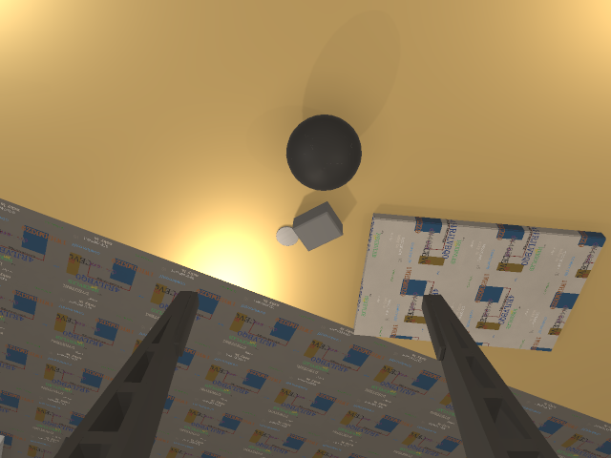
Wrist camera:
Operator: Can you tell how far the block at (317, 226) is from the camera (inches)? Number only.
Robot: 17.8
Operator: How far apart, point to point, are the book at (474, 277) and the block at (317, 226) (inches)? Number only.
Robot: 7.0
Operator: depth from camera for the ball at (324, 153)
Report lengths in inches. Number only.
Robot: 14.6
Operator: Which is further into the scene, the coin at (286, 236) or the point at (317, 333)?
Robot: point at (317, 333)
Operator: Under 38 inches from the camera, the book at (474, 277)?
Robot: yes
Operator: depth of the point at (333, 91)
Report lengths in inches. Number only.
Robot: 16.0
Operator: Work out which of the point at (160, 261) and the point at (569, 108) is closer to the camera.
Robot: point at (569, 108)
